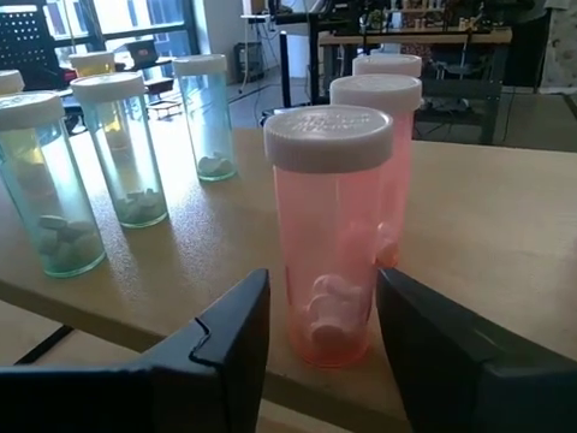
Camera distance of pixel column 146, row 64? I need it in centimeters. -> ~261.3 cm.
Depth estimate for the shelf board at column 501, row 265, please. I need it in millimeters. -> ~134 mm.
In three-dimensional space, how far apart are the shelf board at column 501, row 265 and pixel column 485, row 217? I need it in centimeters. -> ~3.4 cm.
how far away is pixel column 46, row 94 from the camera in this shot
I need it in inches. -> ~5.0 in.
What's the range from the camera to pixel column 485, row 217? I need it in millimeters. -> ~162 mm.
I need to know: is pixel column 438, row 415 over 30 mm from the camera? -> Yep.
